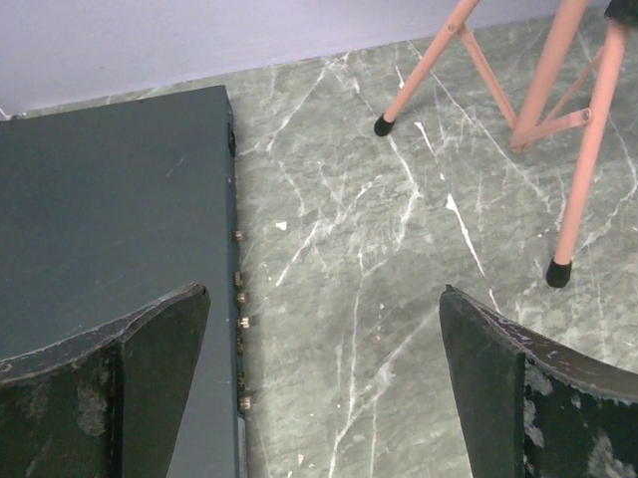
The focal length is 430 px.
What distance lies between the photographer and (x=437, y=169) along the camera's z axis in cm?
47.1

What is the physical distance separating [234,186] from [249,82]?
189 mm

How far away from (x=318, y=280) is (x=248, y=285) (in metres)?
0.07

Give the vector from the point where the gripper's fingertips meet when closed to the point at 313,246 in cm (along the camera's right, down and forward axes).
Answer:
(-0.6, -1.1, 28.6)

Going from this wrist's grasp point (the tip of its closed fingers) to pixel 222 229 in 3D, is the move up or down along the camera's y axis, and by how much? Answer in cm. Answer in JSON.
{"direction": "up", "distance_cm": 2.7}

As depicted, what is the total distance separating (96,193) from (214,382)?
0.797 feet

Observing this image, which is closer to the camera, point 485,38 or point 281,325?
point 281,325

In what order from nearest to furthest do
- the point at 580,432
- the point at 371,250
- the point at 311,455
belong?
the point at 580,432, the point at 311,455, the point at 371,250

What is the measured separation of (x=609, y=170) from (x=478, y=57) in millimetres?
193

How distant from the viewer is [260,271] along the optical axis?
1.401 feet

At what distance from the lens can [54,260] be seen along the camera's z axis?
40.8 centimetres

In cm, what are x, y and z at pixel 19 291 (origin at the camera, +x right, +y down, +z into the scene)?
(-26.8, 4.7, 39.5)

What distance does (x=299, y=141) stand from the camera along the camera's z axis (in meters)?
0.52

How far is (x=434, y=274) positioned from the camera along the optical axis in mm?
404

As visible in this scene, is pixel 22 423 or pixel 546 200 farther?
pixel 546 200

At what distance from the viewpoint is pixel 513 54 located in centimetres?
56.0

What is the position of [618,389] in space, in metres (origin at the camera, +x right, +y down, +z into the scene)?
(0.045, 0.023, 0.062)

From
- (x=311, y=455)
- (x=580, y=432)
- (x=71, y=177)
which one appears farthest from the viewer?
(x=71, y=177)

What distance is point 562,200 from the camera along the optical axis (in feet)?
1.42

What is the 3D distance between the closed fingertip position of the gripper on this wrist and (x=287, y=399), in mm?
241

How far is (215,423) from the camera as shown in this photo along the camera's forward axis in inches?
12.39

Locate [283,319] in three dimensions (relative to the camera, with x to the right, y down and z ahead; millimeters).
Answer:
(-32, 74, 398)

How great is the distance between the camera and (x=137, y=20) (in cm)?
53.9

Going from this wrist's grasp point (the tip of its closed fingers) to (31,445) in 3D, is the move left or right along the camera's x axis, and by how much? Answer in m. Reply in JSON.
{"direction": "left", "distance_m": 0.045}

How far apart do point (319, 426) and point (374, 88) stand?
40.9cm

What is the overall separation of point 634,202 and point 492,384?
436mm

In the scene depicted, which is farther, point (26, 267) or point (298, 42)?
point (298, 42)
